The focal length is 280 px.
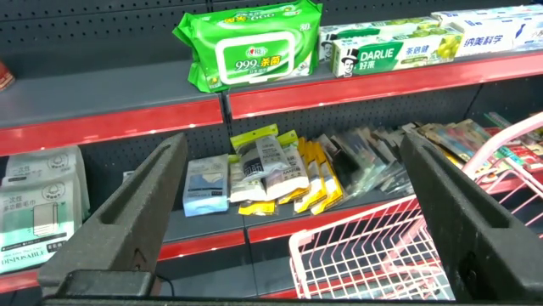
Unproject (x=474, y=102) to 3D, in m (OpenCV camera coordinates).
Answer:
(0.790, -0.193, 1.081)

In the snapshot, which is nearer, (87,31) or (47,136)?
(47,136)

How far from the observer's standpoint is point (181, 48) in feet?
1.928

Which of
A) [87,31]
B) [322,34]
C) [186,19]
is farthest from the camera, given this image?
[87,31]

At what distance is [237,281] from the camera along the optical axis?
3.548 ft

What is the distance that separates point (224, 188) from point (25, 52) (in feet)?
1.802

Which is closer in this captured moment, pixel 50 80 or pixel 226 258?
pixel 50 80

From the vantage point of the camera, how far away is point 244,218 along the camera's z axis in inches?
30.81

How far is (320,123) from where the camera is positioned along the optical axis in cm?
96.4

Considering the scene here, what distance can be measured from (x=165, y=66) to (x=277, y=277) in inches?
35.04

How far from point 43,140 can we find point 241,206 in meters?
0.492

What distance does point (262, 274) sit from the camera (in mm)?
1098

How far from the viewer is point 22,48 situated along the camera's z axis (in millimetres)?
611

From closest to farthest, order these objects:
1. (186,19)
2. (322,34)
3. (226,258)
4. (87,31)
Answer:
(186,19) < (322,34) < (87,31) < (226,258)

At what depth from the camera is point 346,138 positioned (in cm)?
98.4

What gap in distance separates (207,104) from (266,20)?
6.04 inches

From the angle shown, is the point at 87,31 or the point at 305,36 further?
the point at 87,31

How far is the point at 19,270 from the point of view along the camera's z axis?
2.192 ft

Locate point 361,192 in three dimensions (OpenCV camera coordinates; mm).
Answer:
(280, 124, 864)

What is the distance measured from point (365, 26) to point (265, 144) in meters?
0.451

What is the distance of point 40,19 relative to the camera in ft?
1.927

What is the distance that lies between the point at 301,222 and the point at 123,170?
61.0cm

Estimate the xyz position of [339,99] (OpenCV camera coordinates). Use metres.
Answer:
(0.119, -0.093, 0.488)
